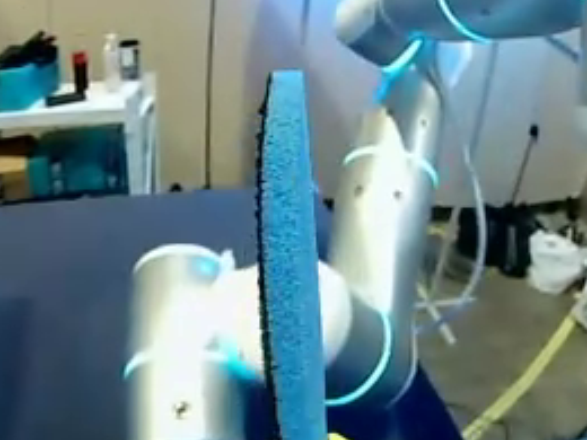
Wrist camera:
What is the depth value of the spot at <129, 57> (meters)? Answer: 1.757 m, roughly.
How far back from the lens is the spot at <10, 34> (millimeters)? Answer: I'd estimate 1938 mm.
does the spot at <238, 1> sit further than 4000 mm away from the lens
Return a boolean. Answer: False
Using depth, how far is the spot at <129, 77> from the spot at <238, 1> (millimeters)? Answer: Straight line: 578 mm.
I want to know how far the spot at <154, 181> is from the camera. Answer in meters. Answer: I'd say 2.070 m.
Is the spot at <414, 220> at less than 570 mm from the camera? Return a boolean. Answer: True
